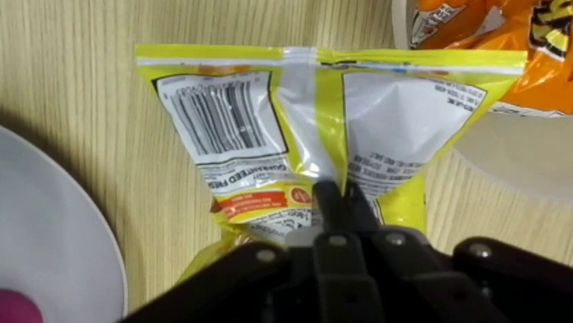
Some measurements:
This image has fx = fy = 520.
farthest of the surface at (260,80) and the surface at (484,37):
the surface at (484,37)
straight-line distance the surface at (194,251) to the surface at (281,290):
24.9 centimetres
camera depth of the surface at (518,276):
11.5 centimetres
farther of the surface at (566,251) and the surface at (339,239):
the surface at (566,251)
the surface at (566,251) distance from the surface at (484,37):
22.0 centimetres
